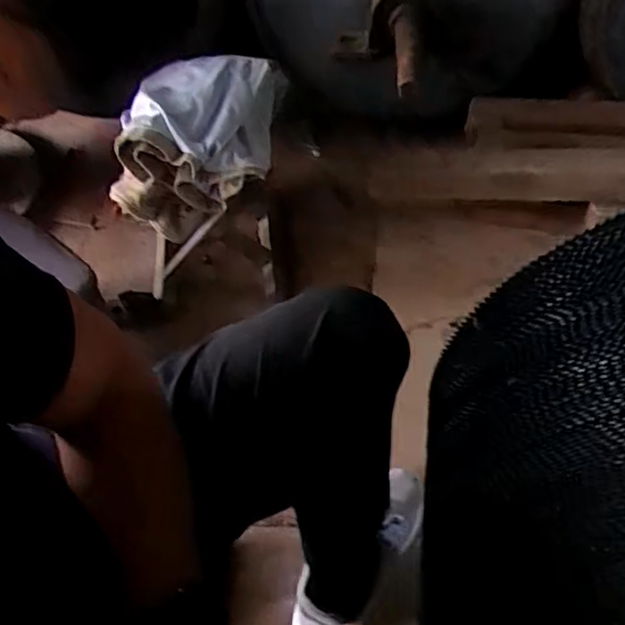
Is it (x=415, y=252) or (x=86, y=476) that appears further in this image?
(x=415, y=252)

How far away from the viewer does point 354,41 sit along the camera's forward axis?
109.7 centimetres

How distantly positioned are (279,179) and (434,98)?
404 millimetres

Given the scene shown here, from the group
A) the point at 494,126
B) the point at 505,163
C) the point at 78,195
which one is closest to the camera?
the point at 505,163

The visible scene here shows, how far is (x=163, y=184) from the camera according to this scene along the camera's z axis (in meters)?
0.895

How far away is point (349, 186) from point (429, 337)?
1.398 feet

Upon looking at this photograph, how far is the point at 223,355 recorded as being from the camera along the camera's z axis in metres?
0.587

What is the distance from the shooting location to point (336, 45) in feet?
3.881

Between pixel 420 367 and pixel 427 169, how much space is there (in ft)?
1.220

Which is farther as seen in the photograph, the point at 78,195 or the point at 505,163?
the point at 78,195

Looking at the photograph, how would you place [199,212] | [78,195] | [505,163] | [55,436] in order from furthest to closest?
[78,195] > [505,163] > [199,212] > [55,436]

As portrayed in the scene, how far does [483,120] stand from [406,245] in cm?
28.8

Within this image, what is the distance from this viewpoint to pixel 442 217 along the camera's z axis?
1226 millimetres

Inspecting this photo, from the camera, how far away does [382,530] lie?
0.846 metres

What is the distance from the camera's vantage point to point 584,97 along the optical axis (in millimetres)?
1305

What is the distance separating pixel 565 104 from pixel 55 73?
0.926 meters

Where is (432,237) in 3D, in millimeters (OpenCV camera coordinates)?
(243, -153, 1252)

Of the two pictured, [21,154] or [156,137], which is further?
[21,154]

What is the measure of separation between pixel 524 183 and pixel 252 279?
1.716ft

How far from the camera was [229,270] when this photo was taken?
1.163 m

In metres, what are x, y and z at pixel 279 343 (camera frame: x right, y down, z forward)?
(-0.032, 0.030, 0.597)

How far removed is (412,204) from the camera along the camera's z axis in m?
1.234

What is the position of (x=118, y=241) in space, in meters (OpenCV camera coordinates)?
(-0.399, -0.146, 1.270)
